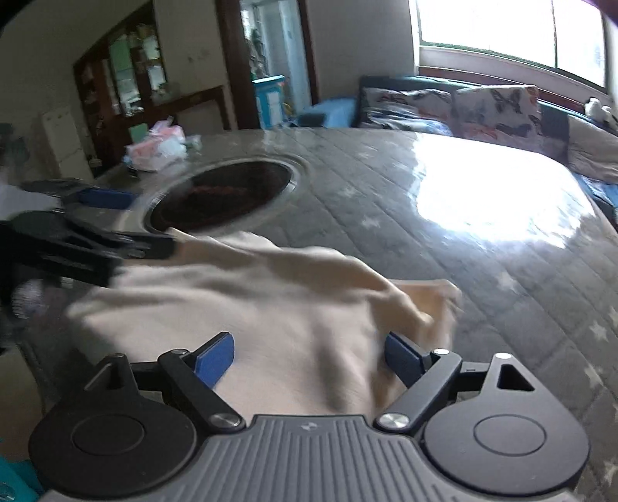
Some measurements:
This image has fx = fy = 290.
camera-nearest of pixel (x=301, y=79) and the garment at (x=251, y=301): garment at (x=251, y=301)
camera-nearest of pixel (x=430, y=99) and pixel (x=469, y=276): pixel (x=469, y=276)
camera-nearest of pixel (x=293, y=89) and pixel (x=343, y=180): pixel (x=343, y=180)
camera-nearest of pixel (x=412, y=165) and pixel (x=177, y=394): pixel (x=177, y=394)
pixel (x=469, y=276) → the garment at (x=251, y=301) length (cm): 17
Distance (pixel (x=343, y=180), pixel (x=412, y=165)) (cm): 12
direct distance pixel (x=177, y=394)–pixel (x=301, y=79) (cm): 458
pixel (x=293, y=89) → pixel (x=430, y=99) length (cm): 292
